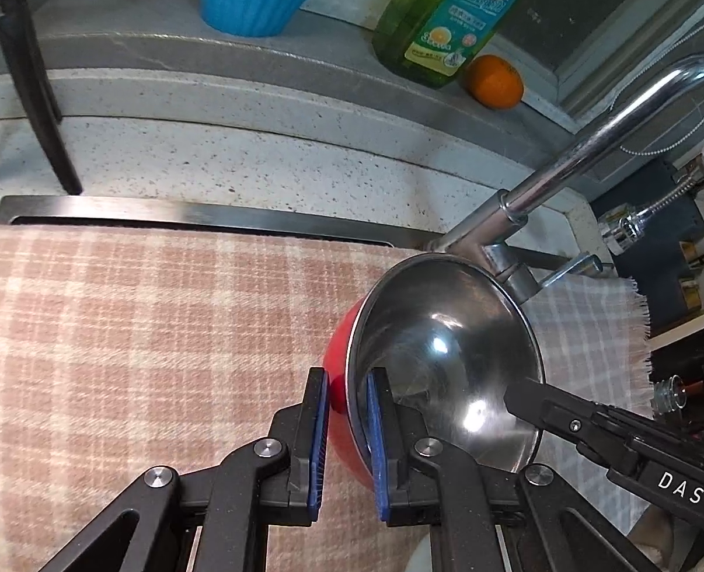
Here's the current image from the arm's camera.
[request] What's the camera's distance to the spot at pixel x=101, y=431?
[reply] It's 14.2 cm away.
[request] closer to camera: the spot at pixel x=451, y=225 or the spot at pixel x=276, y=364?
[reply] Looks like the spot at pixel x=276, y=364.
[request] What's the camera's distance to the spot at pixel x=485, y=414?
[reply] 16.4 cm from the camera.
